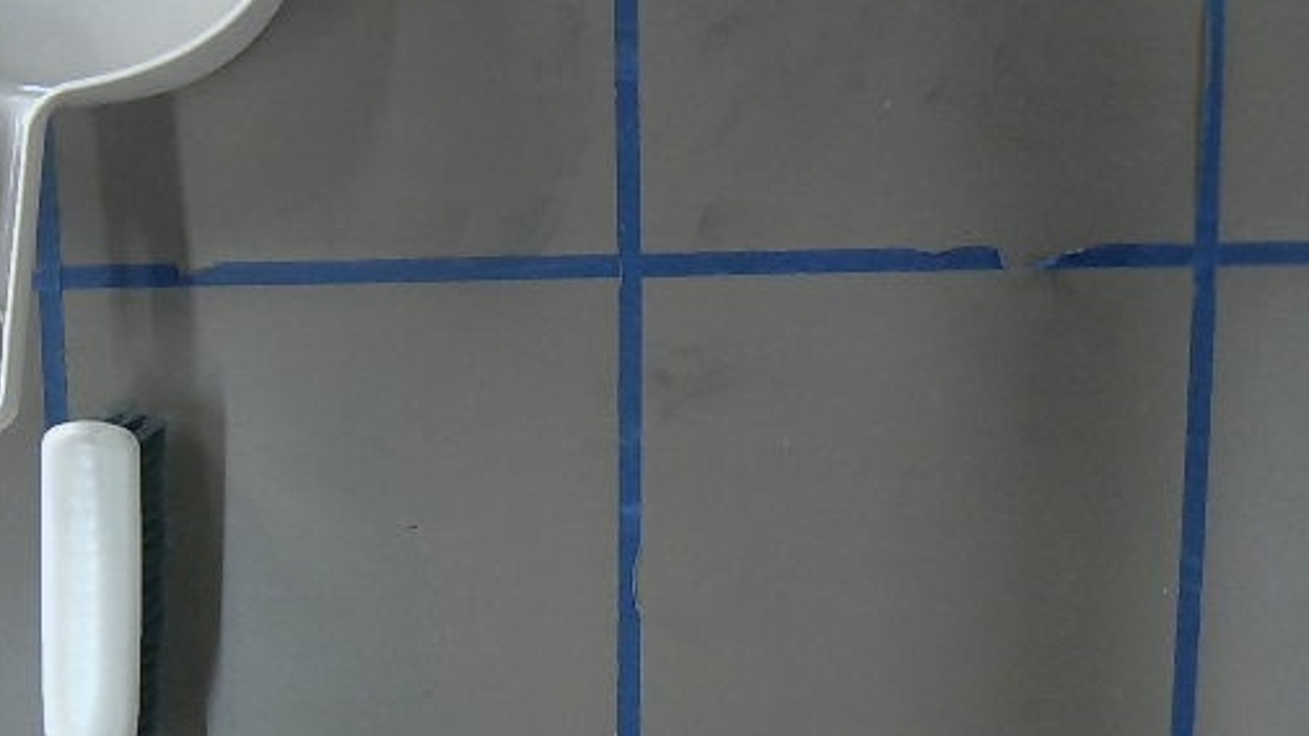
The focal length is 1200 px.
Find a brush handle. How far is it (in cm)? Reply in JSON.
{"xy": [92, 457], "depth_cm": 45.9}
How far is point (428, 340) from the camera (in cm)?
50.3
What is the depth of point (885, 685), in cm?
51.3
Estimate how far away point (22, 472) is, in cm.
51.3
